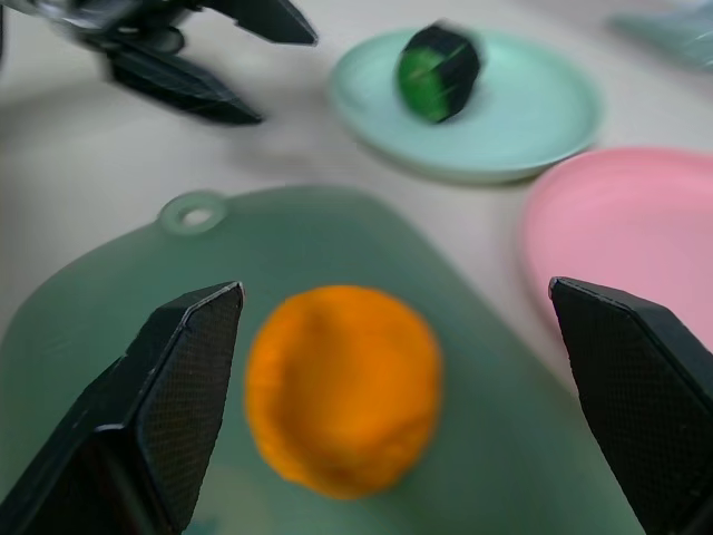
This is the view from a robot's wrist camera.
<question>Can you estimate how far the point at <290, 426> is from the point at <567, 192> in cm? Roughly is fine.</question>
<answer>21</answer>
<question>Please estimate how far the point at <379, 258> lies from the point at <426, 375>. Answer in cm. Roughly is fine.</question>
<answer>9</answer>
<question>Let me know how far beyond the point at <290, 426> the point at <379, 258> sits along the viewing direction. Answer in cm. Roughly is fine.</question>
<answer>9</answer>
